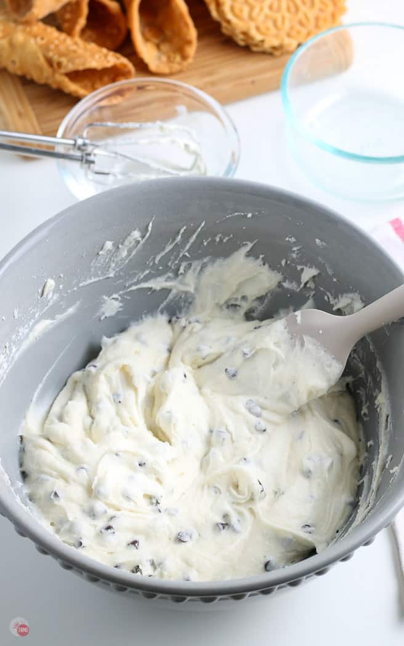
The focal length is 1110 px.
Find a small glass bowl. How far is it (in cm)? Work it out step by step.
Pixel: (151, 135)
Endpoints: (59, 136), (234, 127)
Apparent size = sqrt((234 - 59)**2 + (136 - 127)**2) = 175 px
Real size ~ 13.5 cm
Distance from the camera = focal length * real size / apparent size = 1110 * 13.5 / 175 = 85.6 cm
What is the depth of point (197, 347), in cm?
73.3
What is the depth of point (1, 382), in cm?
68.2
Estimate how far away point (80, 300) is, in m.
0.726
